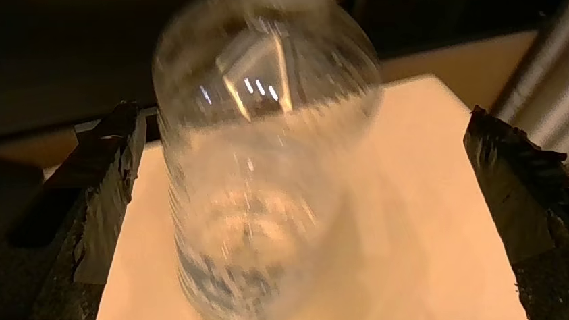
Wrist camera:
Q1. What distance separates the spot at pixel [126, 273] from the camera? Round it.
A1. 9 inches

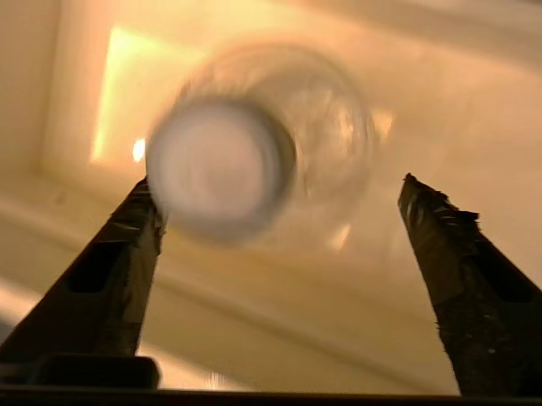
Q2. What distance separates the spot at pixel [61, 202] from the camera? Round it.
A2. 11 inches

